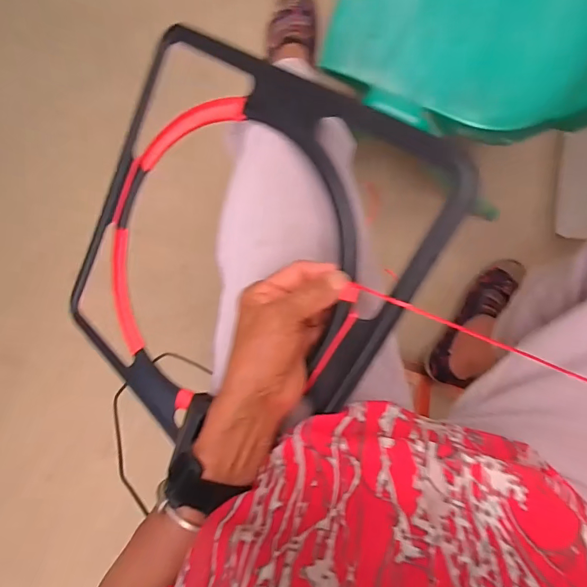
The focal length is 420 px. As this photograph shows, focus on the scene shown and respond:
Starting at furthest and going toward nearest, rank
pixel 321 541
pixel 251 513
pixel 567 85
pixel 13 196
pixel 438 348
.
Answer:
pixel 13 196
pixel 438 348
pixel 567 85
pixel 251 513
pixel 321 541

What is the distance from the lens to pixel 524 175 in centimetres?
72.6

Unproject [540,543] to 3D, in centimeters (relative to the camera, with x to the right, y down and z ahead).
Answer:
(13.0, 13.2, 22.4)

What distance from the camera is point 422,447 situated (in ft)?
0.907

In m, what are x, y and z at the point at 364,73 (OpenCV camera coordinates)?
(0.082, -0.254, 0.490)

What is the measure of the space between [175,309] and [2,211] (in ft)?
2.194

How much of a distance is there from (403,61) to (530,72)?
0.461 feet

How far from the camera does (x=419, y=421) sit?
13.62 inches

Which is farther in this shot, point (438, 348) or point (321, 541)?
point (438, 348)

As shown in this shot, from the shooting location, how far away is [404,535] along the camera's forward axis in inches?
9.30

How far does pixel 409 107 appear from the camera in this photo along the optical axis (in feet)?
1.627

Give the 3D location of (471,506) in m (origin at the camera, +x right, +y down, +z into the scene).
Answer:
(0.105, 0.126, 0.250)

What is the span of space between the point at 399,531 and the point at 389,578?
35 mm

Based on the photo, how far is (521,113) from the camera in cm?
47.8

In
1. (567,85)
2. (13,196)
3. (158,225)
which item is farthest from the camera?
(13,196)

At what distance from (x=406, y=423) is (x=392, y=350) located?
105 millimetres

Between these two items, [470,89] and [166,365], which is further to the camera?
[166,365]

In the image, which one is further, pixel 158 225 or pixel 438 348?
pixel 158 225

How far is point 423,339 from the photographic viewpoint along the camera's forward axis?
2.333ft

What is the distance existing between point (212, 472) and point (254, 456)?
0.100 feet

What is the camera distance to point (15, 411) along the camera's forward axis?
1.211 meters

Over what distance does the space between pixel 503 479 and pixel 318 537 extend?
0.382ft

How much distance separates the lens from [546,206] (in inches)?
28.05
